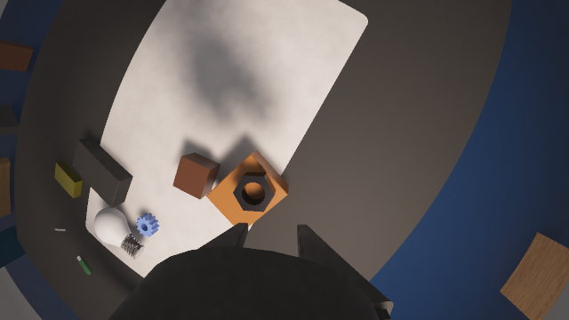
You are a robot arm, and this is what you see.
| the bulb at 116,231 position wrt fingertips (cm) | left: 21.0 / down: 6.1 / forward: 7.1 |
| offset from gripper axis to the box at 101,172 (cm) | left: 22.9 / up: 1.6 |
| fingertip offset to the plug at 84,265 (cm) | left: 38.0 / down: 17.9 / forward: 10.3 |
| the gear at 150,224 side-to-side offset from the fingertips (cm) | left: 16.5 |
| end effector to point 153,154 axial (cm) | 11.0 |
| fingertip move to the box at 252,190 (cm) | left: 2.4 / up: 0.4 / forward: 7.0 |
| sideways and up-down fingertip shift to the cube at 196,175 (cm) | left: 8.2 / up: 1.7 |
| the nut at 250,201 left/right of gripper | left |
